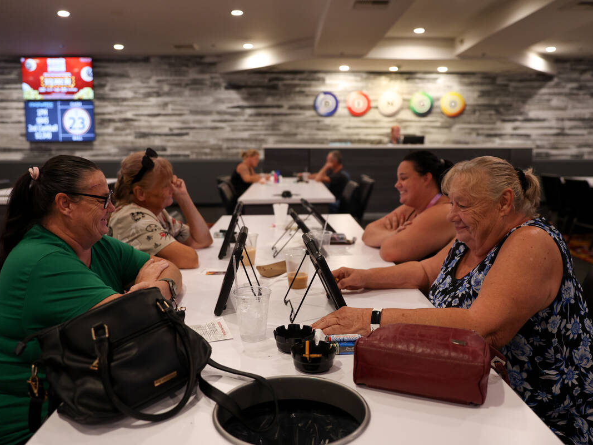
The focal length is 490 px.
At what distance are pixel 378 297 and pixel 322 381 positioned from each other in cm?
77

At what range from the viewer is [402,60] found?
9145mm

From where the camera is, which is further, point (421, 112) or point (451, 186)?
point (421, 112)

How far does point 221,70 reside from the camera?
978cm

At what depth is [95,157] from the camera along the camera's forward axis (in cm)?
1004

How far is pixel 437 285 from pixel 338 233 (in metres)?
1.26

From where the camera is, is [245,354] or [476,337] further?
[245,354]

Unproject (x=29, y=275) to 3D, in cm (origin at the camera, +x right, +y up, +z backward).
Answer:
(-68, -13, -123)

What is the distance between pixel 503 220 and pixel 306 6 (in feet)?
18.5

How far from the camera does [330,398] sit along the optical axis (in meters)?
1.17

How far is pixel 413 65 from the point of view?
966 cm

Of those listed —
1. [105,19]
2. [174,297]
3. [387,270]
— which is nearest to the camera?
[174,297]

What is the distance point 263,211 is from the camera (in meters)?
4.78

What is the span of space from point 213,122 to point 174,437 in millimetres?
9596

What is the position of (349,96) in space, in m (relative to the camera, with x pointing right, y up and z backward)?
(1.12, 2.64, -10.23)

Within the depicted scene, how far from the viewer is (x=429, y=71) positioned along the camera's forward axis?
402 inches

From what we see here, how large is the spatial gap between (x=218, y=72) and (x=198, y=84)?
47cm

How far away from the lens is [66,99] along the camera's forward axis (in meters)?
9.71

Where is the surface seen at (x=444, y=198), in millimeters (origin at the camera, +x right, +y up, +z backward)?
(793, 130, -2620)

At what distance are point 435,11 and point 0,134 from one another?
868 centimetres

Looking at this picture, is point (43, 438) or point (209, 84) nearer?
point (43, 438)

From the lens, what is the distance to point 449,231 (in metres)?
2.53

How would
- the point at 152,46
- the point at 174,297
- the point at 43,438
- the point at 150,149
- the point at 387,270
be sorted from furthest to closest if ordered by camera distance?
the point at 152,46 > the point at 150,149 > the point at 387,270 > the point at 174,297 > the point at 43,438
